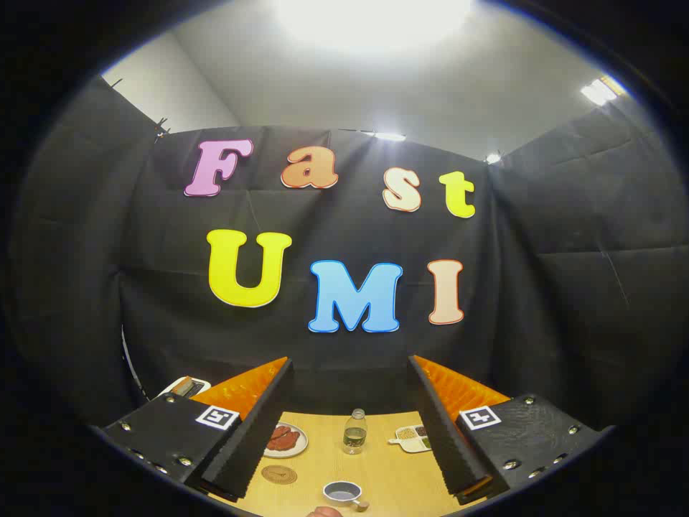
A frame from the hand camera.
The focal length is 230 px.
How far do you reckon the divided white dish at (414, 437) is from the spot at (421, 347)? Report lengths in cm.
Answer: The distance is about 40.4 centimeters.
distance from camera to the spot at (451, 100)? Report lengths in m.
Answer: Roughly 1.421 meters from the viewpoint.
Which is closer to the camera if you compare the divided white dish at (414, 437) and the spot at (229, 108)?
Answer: the divided white dish at (414, 437)
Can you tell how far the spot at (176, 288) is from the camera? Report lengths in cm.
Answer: It's roughly 71.3 centimeters from the lens.
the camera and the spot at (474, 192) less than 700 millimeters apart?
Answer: No.
